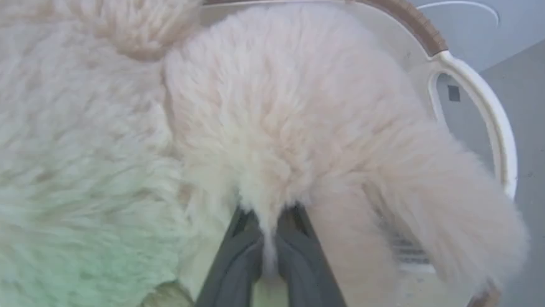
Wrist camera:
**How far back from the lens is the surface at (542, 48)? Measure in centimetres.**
Roughly 40.5 cm from the viewpoint.

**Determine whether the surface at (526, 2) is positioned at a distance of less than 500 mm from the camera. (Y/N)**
Y.

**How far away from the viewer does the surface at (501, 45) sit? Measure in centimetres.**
Close to 33.2 cm.

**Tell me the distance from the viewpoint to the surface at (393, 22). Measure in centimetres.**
Maybe 23.9 cm.

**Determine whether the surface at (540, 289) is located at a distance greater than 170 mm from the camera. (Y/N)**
Y.

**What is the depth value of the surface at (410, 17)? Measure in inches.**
Maybe 9.2 in.

